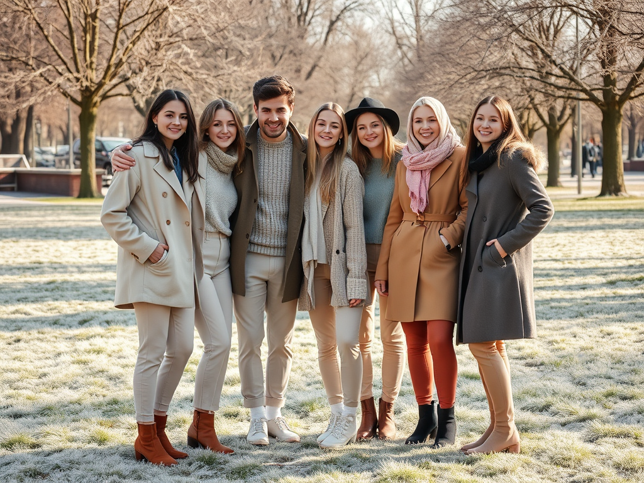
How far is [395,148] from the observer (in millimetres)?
4426

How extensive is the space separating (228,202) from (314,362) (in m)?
2.38

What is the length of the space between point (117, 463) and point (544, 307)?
5.39 metres

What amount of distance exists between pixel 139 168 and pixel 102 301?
496 cm

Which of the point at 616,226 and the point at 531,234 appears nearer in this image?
the point at 531,234

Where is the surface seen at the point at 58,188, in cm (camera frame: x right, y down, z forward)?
(-978, -195, 2580)

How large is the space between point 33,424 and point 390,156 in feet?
9.41

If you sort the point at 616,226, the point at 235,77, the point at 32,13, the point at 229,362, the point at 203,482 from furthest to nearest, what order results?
the point at 235,77
the point at 32,13
the point at 616,226
the point at 229,362
the point at 203,482

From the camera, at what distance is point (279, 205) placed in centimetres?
429

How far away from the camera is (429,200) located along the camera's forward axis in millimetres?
4129

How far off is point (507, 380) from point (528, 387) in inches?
52.6

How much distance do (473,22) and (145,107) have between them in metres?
17.0

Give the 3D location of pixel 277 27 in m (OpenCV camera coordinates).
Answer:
(-2.15, -10.36, 33.69)

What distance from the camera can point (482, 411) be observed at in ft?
15.5

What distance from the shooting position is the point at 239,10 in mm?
26359

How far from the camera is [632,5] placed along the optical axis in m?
12.9

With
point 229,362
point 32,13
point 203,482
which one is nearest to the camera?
point 203,482

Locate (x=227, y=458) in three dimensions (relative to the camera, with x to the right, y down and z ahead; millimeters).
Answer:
(-536, 1236, 3963)

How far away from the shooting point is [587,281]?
9188 mm

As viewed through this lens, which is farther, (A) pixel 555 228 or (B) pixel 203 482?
(A) pixel 555 228

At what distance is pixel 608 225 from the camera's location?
49.2 ft

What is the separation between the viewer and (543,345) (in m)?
6.34

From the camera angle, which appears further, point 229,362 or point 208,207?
point 229,362
